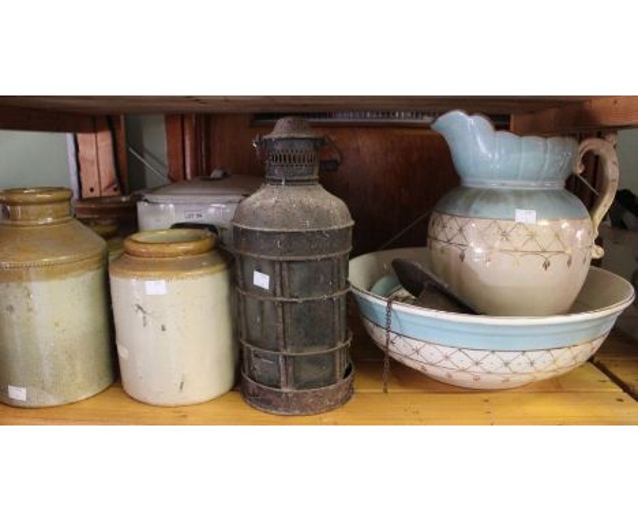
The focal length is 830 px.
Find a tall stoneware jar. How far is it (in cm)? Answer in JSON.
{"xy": [173, 317], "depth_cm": 113.1}
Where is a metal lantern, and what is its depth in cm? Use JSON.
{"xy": [293, 281], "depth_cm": 110.8}
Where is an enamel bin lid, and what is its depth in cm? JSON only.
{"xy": [205, 190], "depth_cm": 133.3}
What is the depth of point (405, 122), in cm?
161.8
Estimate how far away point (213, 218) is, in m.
1.325
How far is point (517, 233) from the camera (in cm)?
114.4
